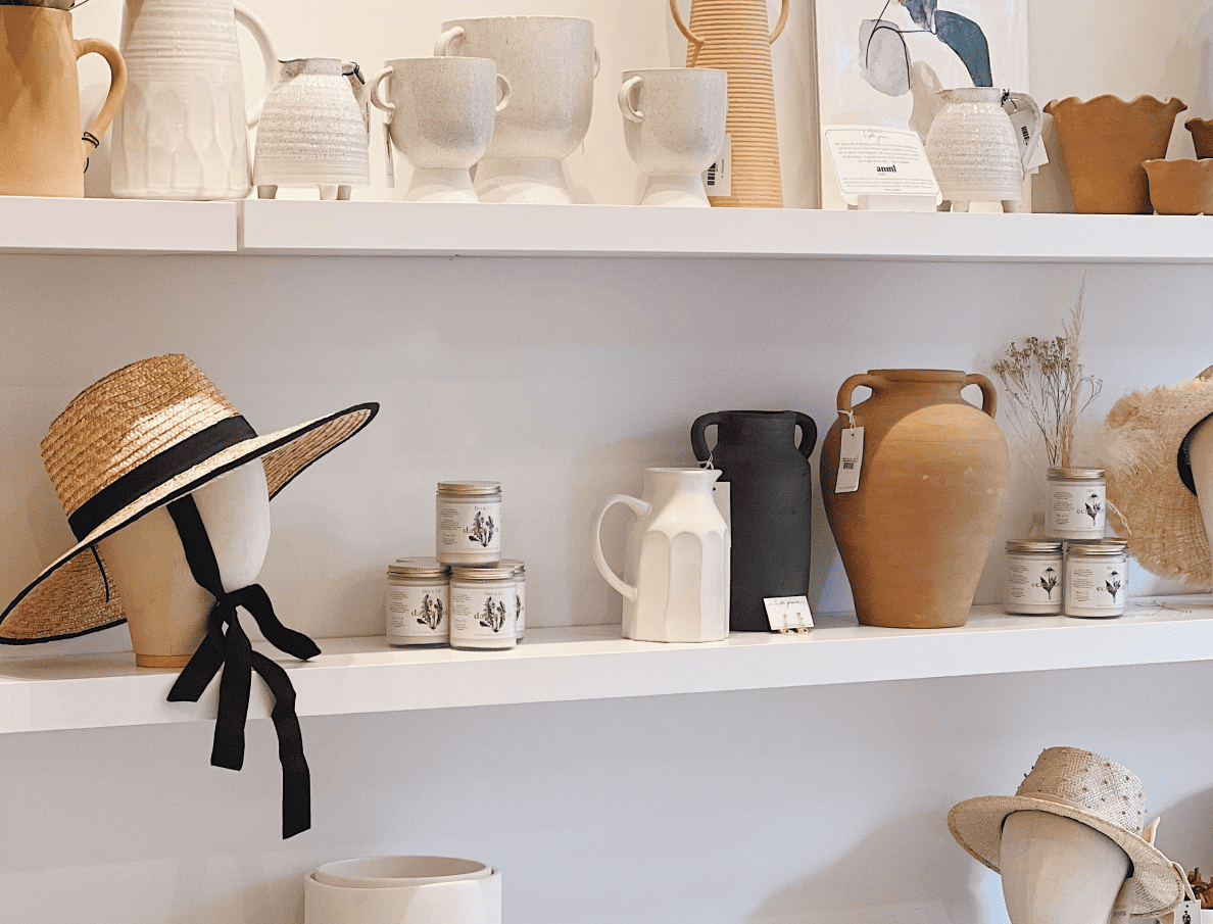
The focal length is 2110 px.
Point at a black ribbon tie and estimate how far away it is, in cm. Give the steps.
Location: (242, 670)
Opposite edges: (186, 495), (297, 832)
Size in pixels = sqrt((297 - 186)**2 + (832 - 495)**2) = 355 px
Real size ~ 38.7 cm
Depth = focal length * real size / size in pixels = 2110 * 38.7 / 355 = 230.0 cm
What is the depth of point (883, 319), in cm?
277.1
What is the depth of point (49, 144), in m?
2.260
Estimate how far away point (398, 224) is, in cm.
233.7
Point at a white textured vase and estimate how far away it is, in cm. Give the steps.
Location: (536, 101)
Opposite edges: (527, 16), (536, 200)
Size in pixels = sqrt((536 - 527)**2 + (200 - 16)**2) = 184 px
Real size ~ 21.5 cm
Depth = focal length * real size / size in pixels = 2110 * 21.5 / 184 = 246.5 cm
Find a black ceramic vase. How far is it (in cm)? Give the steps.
Location: (763, 503)
Opposite edges: (759, 411), (768, 629)
Size in pixels = sqrt((768 - 759)**2 + (629 - 411)**2) = 218 px
Real size ~ 26.7 cm
Depth = focal length * real size / size in pixels = 2110 * 26.7 / 218 = 258.4 cm
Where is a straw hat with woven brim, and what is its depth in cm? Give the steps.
Location: (1085, 806)
Opposite edges: (957, 806), (1178, 873)
Size in pixels = sqrt((1178 - 957)**2 + (873 - 806)**2) = 231 px
Real size ~ 28.9 cm
Depth = focal length * real size / size in pixels = 2110 * 28.9 / 231 = 264.0 cm
